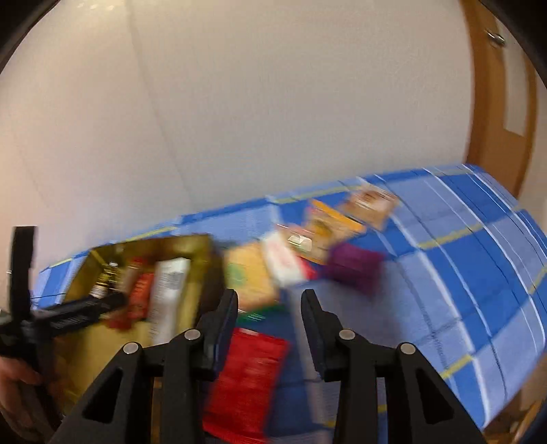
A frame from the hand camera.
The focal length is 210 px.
Width-wise, the purple packet near <354, 266> comes in at 40 millimeters.
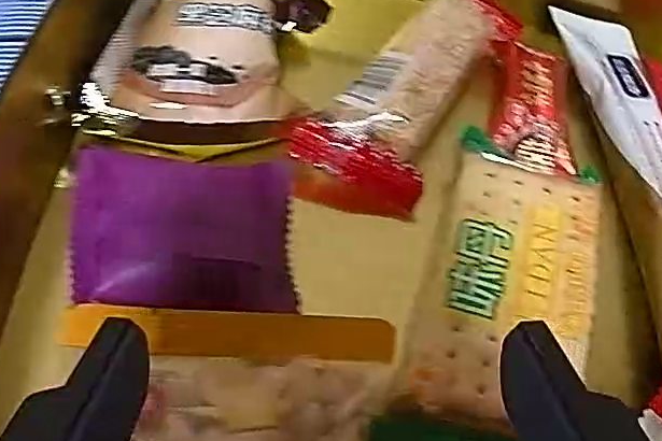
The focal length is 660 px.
Width-wise, the purple pack near <177, 226> comes in at 59 millimeters.
